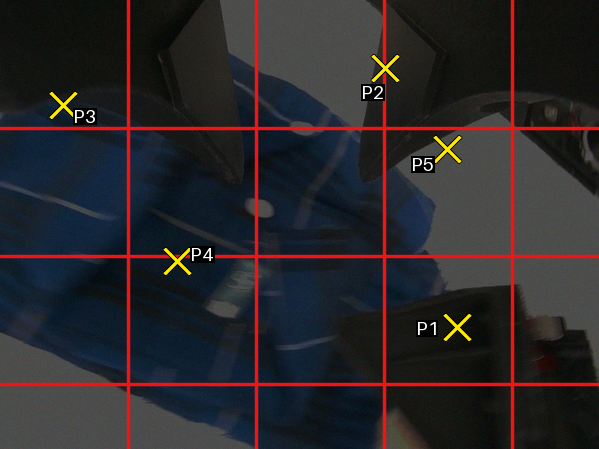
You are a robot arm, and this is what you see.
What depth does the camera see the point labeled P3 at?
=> 7.8 in.
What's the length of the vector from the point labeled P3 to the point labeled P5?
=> 12.7 in.
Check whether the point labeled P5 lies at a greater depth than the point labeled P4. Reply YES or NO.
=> YES.
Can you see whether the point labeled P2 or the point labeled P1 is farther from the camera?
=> The point labeled P1.
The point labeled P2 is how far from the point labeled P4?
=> 6.1 in.
